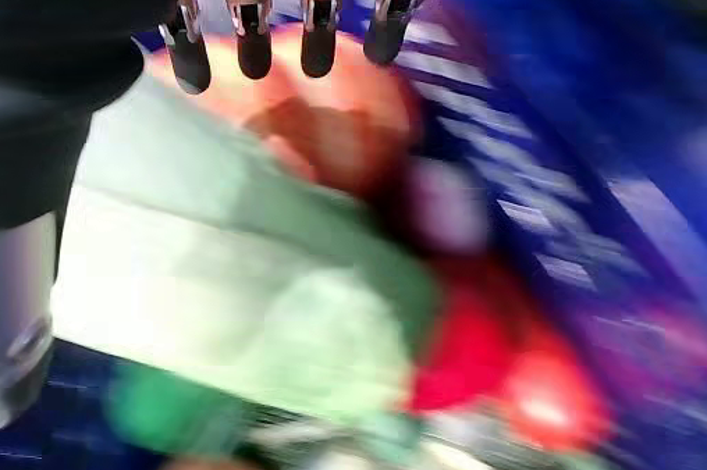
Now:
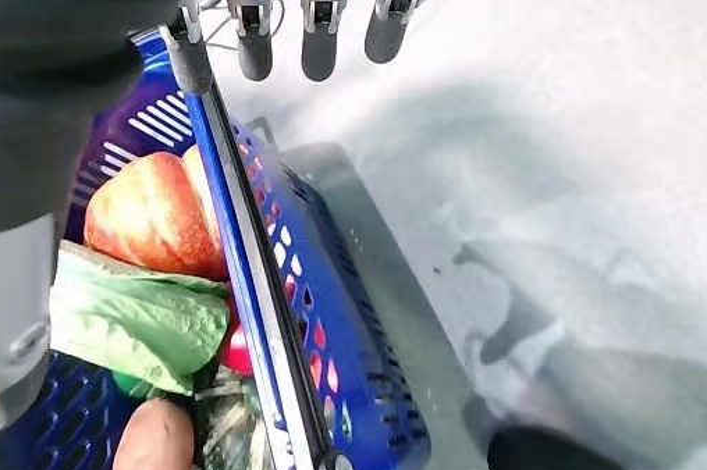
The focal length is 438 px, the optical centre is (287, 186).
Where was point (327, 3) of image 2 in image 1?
on the gripper
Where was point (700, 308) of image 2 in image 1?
out of view
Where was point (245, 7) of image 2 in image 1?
on the gripper
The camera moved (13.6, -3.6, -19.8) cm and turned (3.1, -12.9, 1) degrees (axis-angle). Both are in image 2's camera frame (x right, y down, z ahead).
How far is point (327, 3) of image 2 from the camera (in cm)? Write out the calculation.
In image 1: it moves with the camera, so can't triangulate
Depth: about 15.3 cm
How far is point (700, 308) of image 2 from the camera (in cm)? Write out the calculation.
In image 1: out of view, so can't triangulate
Depth: about 48.3 cm
